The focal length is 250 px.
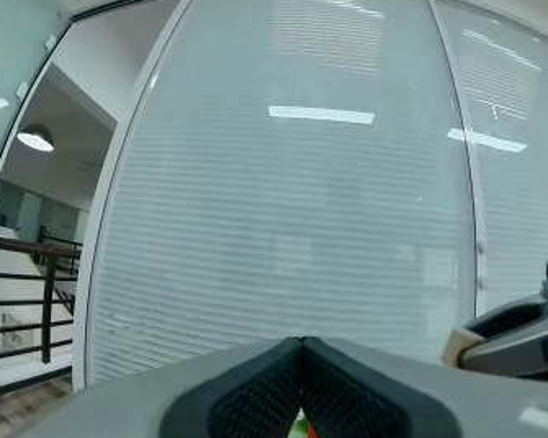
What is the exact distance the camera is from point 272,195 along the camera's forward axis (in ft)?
2.06

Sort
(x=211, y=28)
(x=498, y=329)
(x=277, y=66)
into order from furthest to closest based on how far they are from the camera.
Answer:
(x=211, y=28), (x=277, y=66), (x=498, y=329)

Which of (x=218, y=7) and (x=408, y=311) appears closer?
(x=408, y=311)

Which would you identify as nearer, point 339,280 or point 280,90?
point 339,280

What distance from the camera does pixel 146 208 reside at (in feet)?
2.19

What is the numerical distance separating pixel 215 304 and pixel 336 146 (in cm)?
52.0

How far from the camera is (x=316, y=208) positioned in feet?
1.99

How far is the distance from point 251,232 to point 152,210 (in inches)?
11.49

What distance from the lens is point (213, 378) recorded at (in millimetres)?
63

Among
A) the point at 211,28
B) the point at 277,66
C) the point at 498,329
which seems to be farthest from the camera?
the point at 211,28

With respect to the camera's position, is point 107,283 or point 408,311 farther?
point 107,283

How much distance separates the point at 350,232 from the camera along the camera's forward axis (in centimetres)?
58.4

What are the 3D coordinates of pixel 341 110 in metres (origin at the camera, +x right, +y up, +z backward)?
(0.189, 0.317, -0.657)

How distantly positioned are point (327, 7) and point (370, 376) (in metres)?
1.13

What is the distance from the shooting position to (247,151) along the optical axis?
2.177ft

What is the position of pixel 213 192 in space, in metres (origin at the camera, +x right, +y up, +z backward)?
(-0.162, 0.072, -0.651)

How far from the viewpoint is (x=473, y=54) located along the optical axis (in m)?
0.65

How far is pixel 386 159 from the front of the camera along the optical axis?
0.61 meters

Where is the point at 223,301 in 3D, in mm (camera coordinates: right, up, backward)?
(-127, -203, -589)

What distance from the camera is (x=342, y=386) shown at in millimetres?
67

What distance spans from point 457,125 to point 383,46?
0.37 metres

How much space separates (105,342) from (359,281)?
2.376 ft

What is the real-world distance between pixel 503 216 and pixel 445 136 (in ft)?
0.96
